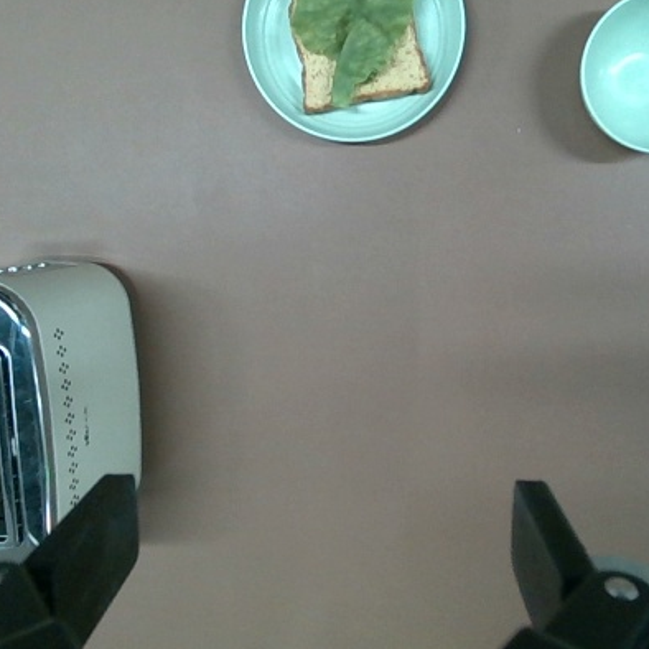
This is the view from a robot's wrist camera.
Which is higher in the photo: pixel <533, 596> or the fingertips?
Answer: In the photo, the fingertips appear higher than pixel <533, 596>.
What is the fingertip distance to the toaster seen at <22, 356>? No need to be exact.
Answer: The distance separating the toaster seen at <22, 356> from the fingertips is 37 centimeters.
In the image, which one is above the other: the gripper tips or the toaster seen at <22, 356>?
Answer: The toaster seen at <22, 356> appears above the gripper tips in the image.
